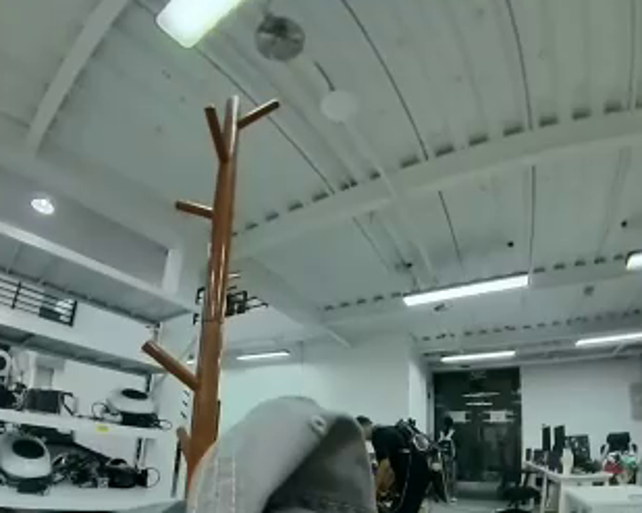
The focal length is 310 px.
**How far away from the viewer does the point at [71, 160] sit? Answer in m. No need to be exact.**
1.9

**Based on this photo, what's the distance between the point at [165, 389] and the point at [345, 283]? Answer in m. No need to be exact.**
2.5

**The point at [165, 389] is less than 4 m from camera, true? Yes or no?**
Yes

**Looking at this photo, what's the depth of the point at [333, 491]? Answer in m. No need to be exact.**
0.1

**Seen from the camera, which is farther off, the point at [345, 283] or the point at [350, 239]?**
point at [345, 283]

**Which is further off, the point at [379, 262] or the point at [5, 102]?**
point at [379, 262]

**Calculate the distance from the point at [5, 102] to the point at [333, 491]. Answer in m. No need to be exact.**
2.6

